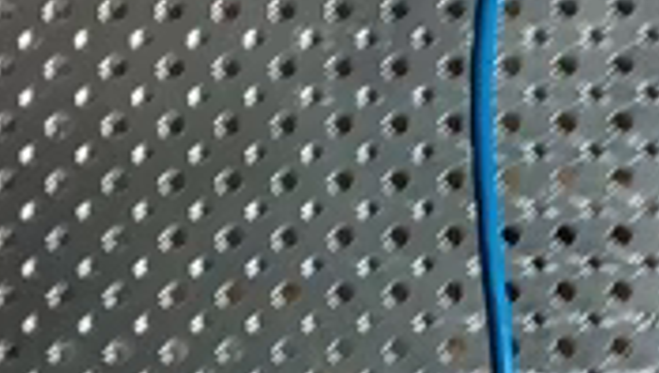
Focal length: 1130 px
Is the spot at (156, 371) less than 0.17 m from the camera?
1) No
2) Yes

1) No

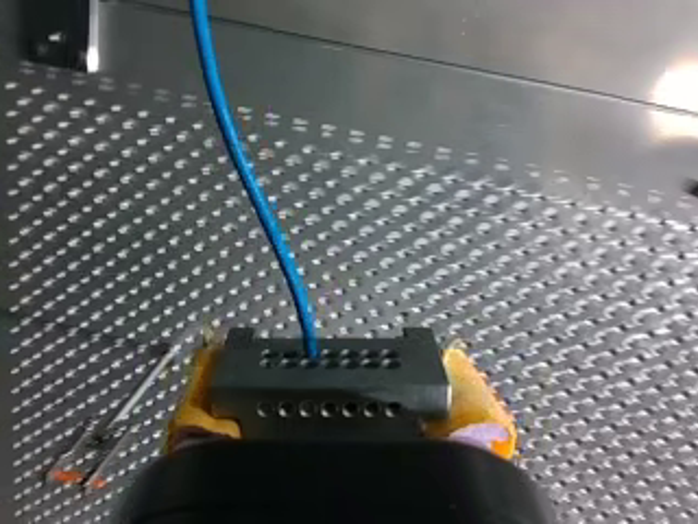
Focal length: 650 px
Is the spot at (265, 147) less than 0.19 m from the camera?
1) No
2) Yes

1) No

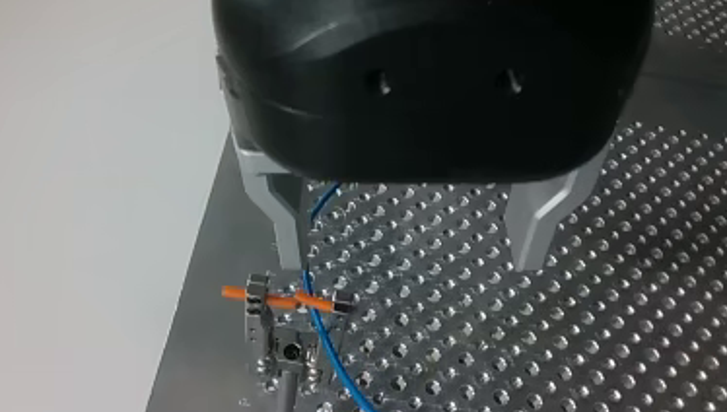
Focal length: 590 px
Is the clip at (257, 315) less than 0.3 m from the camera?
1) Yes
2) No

1) Yes

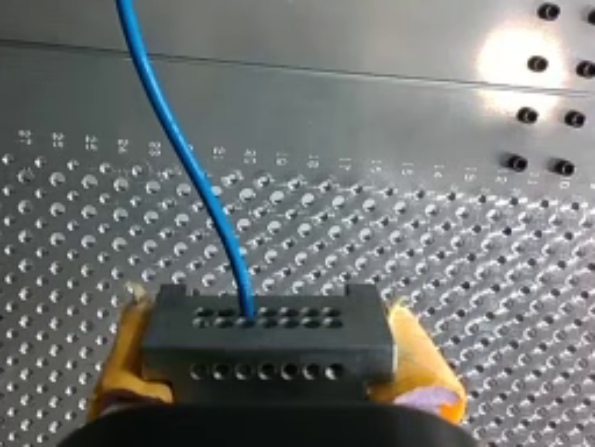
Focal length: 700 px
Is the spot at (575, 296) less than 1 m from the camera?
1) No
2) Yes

2) Yes

